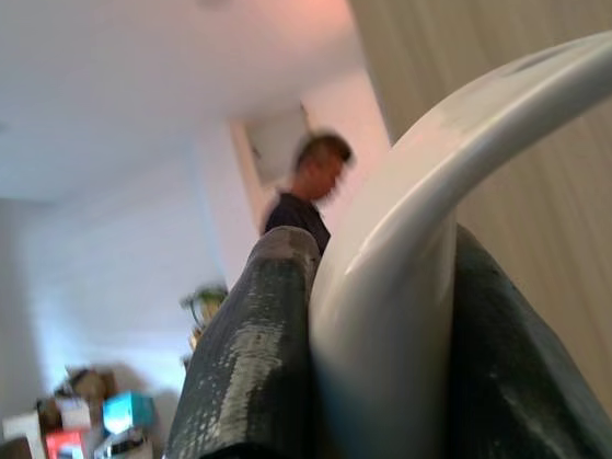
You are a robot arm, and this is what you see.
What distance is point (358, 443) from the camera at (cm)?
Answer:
6.1 cm
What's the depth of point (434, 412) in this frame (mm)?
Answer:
60 mm
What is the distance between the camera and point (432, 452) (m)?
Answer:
0.061 m
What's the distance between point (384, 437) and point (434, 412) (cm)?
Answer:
0.8 cm
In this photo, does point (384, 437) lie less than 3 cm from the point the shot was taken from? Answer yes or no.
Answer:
no
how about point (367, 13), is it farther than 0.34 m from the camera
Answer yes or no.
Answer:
yes
